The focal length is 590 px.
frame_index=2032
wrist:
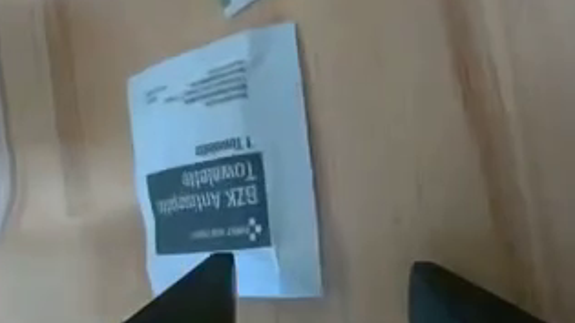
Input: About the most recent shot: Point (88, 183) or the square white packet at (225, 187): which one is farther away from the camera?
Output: Point (88, 183).
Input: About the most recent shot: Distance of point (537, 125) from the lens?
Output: 10.0cm.
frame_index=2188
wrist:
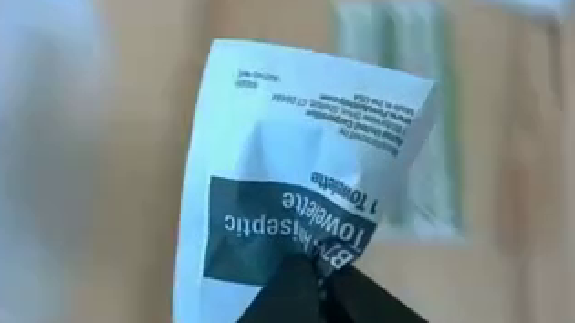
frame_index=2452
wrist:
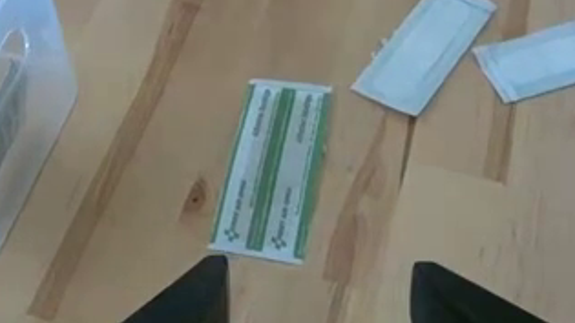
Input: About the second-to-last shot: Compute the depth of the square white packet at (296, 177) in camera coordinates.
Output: 10.4cm.
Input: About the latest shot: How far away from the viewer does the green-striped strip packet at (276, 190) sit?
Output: 25.6cm.
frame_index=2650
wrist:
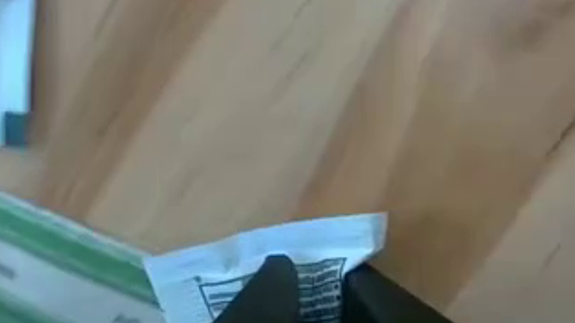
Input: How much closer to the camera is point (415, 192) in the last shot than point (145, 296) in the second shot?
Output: 7.0cm.
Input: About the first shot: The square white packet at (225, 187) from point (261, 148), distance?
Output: 1.4cm.
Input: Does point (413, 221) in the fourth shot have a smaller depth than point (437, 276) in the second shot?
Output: Yes.
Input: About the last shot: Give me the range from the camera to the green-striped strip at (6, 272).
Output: 12.3cm.
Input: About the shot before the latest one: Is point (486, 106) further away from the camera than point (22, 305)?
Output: Yes.
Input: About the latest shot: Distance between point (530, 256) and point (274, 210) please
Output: 5.0cm.
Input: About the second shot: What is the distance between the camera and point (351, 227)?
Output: 10.4cm.
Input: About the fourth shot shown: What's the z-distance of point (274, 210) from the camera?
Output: 11.6cm.
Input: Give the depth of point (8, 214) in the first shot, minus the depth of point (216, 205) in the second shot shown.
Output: 7.3cm.
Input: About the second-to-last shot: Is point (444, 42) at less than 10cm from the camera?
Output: No.
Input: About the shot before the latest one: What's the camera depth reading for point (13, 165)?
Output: 24.3cm.
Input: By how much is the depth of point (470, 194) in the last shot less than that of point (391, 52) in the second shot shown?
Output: 9.9cm.
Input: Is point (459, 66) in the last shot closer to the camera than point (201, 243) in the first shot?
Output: Yes.
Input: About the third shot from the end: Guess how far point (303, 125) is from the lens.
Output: 10.3cm.
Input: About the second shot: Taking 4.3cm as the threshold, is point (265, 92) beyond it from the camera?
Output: Yes.
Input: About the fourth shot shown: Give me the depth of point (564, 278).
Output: 11.5cm.
